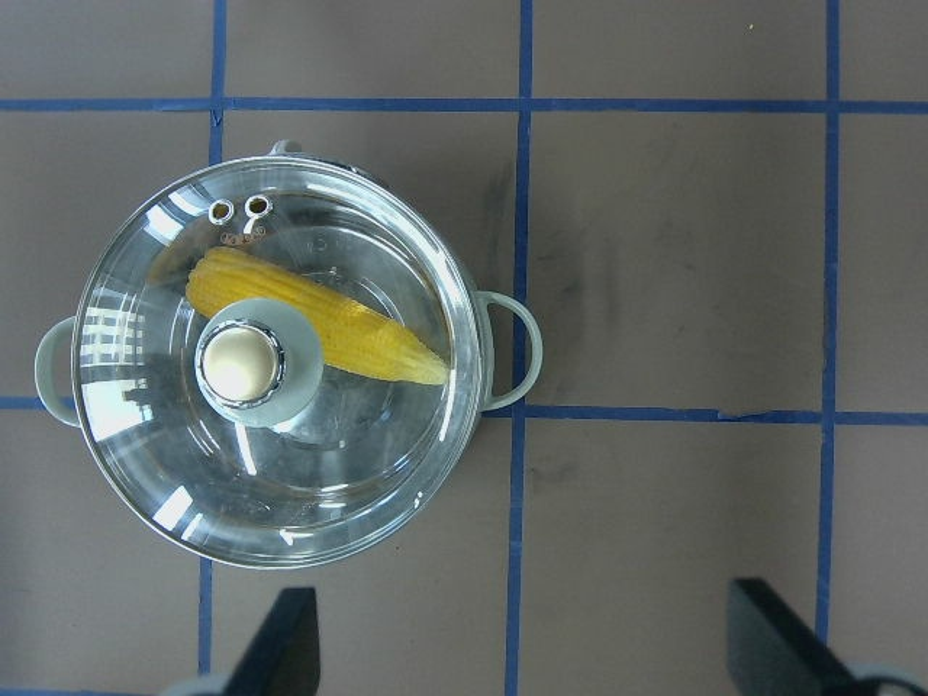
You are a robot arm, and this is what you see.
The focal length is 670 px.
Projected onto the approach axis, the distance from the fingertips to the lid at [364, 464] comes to 12.4 inches.
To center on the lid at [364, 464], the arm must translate left.
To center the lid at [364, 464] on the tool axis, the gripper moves 3.4 inches left and 2.1 inches down.
